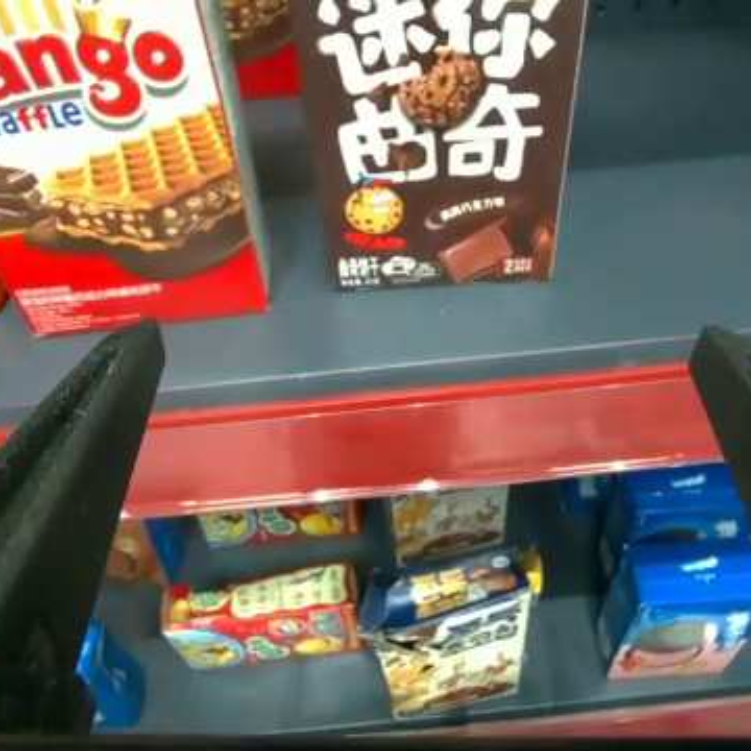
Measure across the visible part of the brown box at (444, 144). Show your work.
True span ≈ 9.0 cm
Endpoints: (311, 144), (570, 144)
Span in pixels = 570 - 311 = 259 px
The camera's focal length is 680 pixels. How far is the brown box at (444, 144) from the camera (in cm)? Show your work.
Depth = focal length · true span / span in pixels = 680 · 9.0 / 259 = 23.6 cm
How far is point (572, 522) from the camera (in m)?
0.662
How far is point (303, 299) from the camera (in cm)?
27.8
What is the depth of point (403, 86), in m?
0.219
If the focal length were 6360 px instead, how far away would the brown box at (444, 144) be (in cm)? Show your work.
Depth = focal length · true span / span in pixels = 6360 · 9.0 / 259 = 221.0 cm
